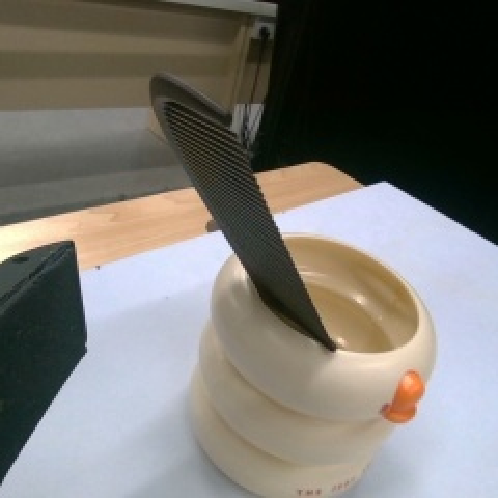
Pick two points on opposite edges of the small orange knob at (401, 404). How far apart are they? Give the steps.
True size ≈ 2.1 cm
Edge pixels: (391, 422), (420, 377)
Apparent size = sqrt((420 - 391)^2 + (422 - 377)^2) = 54 px
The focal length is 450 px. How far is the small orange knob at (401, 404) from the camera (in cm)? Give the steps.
Depth = focal length * true size / apparent size = 450 * 2.1 / 54 = 17.5 cm
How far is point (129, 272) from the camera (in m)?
0.329
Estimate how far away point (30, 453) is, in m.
0.211
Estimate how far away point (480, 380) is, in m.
0.322
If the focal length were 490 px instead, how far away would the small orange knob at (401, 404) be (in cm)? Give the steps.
Depth = focal length * true size / apparent size = 490 * 2.1 / 54 = 19.1 cm
